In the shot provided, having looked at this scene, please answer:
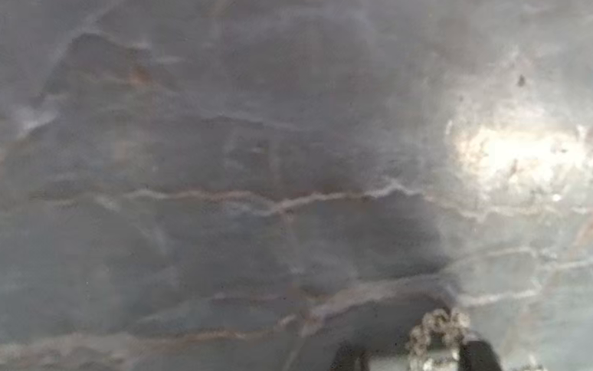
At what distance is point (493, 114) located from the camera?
3.23 inches

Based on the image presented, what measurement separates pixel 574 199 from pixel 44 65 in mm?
89

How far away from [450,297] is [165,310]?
0.168 feet

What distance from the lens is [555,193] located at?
0.090m

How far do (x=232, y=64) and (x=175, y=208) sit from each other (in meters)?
0.025

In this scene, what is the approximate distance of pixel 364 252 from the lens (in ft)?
0.313

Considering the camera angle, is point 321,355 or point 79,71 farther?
point 321,355

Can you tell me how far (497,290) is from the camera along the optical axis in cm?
10.0

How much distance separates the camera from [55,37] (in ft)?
0.255

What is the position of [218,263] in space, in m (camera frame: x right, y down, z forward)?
(-0.012, 0.012, 0.097)

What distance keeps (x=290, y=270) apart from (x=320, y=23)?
0.042 metres

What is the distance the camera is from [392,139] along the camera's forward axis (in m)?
0.085

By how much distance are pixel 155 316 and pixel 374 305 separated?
38 millimetres

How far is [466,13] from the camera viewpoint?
0.074m

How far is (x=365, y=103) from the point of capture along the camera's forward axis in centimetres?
8.1

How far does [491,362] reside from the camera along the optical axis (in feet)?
0.292

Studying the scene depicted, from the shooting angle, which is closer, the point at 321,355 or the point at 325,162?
the point at 325,162

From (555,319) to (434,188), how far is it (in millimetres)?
41

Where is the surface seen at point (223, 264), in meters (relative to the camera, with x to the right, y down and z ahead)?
(-0.011, 0.012, 0.097)

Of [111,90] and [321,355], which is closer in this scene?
[111,90]

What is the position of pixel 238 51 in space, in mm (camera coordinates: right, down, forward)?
(-8, -19, 78)
